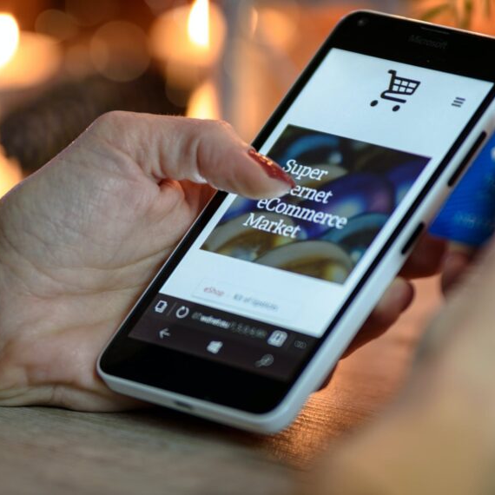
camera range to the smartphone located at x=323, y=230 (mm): 429
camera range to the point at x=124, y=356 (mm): 425
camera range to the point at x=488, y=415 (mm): 334
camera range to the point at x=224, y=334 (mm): 418
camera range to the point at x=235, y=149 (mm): 432
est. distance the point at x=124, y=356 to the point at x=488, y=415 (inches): 5
